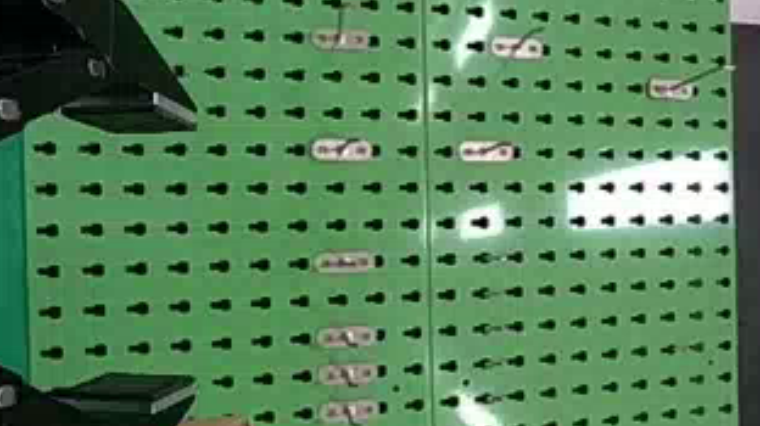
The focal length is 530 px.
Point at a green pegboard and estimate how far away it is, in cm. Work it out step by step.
Location: (541, 298)
Edge pixels: (28, 248), (731, 248)
Apparent span = 731 - 28 = 703 px
Real span: about 109.0 cm
Distance from the camera = focal length * real span / apparent span = 530 * 109.0 / 703 = 82.2 cm
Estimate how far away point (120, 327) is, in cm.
72.6
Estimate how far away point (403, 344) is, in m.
0.808
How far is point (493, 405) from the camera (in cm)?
83.7
